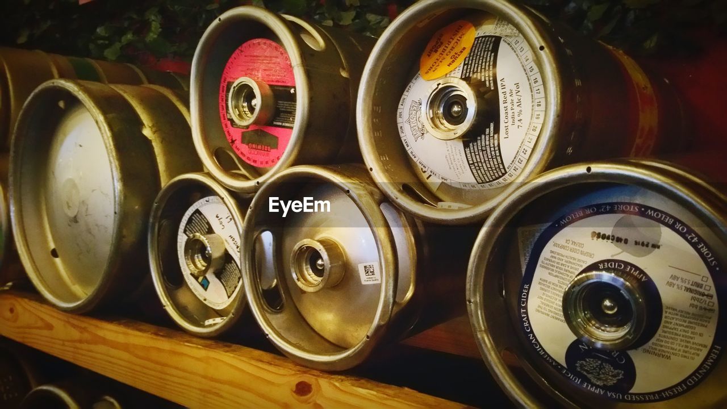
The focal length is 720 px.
[request] What's the real length of the keg rim @ <118, 178>, longest dimension?
[reply] 0.352 m
[request] Any idea how wide the circular metal collar @ <385, 262> is?
[reply] 0.239 m
[request] Estimate the distance from the camera to the circular metal collar @ <385, 262>.
[reply] 0.822 m
[request] I want to know how far the keg rim @ <118, 178> is from the keg valve fitting @ <317, 264>.
[reply] 0.355 m
[request] Is the keg valve fitting @ <317, 264>'s width bigger than 0.1 m?
[reply] no
[request] Determine the physical width of the beer keg @ <344, 266>.
[reply] 0.256 m
[request] Which one is closer up, the metal keg body @ <92, 184> or the keg valve fitting @ <317, 264>?
[reply] the keg valve fitting
